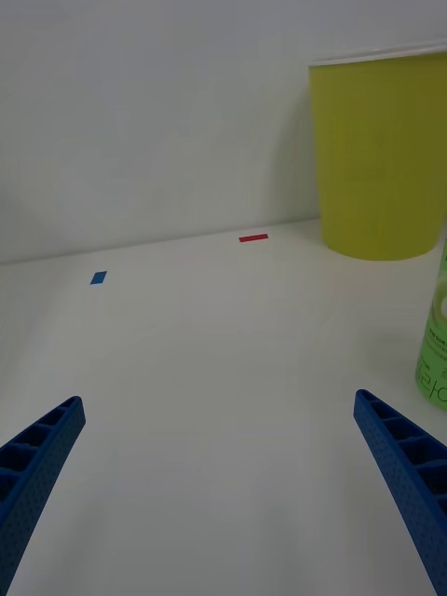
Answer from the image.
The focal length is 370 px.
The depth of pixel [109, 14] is 45 centimetres.
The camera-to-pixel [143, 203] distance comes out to 59 centimetres.
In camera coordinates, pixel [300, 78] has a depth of 50 centimetres.
